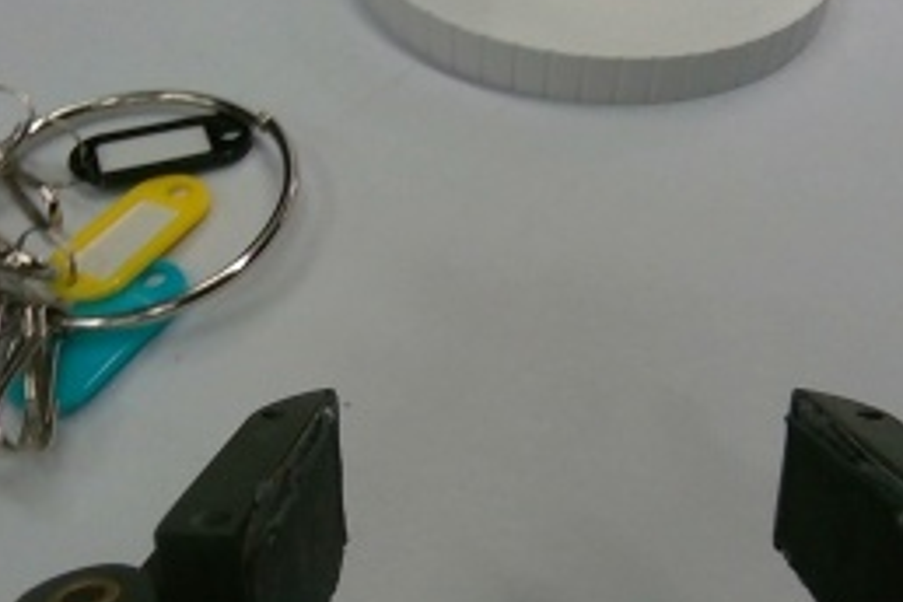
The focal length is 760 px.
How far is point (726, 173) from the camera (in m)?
0.215
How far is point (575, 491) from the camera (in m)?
0.161
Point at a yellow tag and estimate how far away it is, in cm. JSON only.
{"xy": [148, 218], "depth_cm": 19.1}
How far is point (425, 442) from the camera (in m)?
0.166
